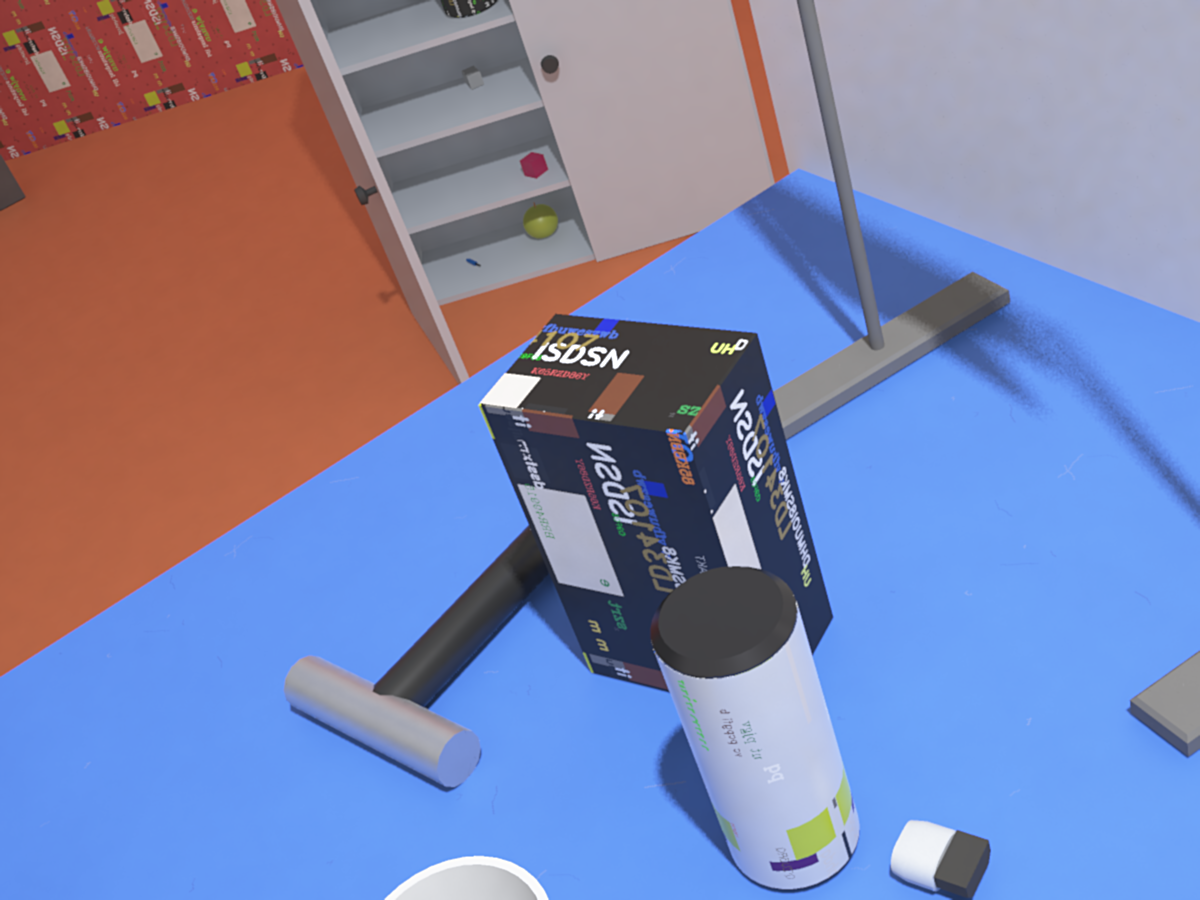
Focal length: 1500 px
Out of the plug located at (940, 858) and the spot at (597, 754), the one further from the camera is the spot at (597, 754).
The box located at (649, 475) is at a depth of 0.585 m.
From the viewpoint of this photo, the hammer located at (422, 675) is 0.711 m away.
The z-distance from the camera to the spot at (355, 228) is 2.820 m.
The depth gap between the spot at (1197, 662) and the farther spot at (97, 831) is 0.120 m.
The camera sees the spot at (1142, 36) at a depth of 0.705 m.
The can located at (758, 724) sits 0.525 m from the camera.
